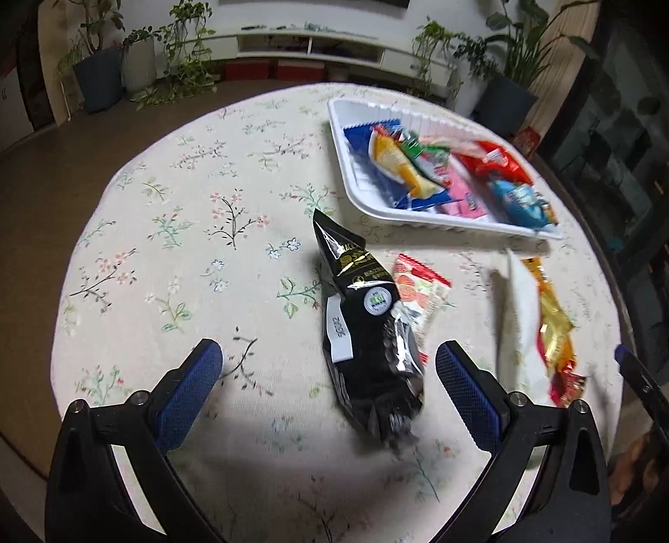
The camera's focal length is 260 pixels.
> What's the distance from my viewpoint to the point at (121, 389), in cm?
12.1 cm.
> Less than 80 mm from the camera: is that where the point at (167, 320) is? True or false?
False.
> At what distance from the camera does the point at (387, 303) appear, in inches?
6.3 in.
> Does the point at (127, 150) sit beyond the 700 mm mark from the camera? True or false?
True.
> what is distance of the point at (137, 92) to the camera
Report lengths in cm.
127.5 cm.
